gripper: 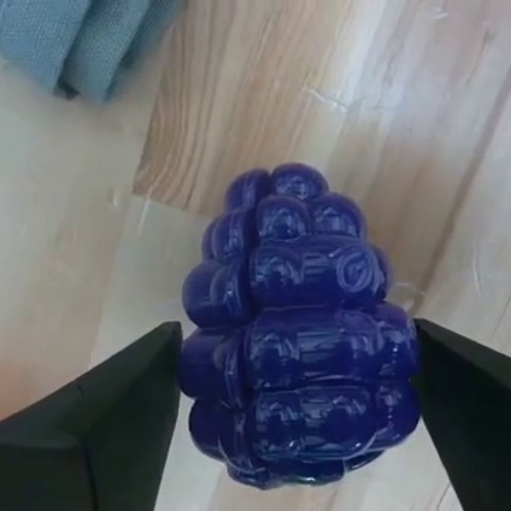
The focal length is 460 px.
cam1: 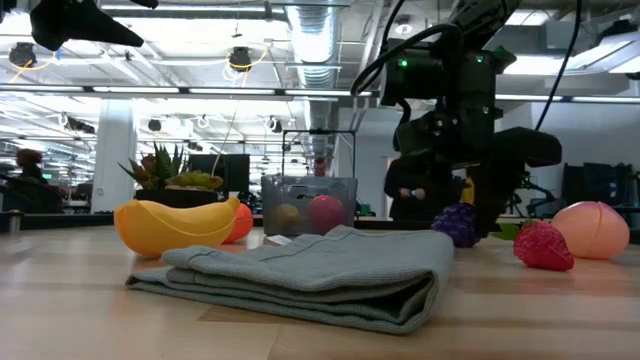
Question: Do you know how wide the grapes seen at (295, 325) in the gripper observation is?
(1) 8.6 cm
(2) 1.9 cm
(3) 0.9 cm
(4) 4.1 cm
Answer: 4

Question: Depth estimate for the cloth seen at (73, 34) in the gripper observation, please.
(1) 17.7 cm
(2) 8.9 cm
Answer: 2

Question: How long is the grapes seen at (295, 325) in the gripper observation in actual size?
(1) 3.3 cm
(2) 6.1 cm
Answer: 2

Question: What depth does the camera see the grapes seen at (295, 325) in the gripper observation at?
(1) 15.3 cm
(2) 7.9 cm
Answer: 2

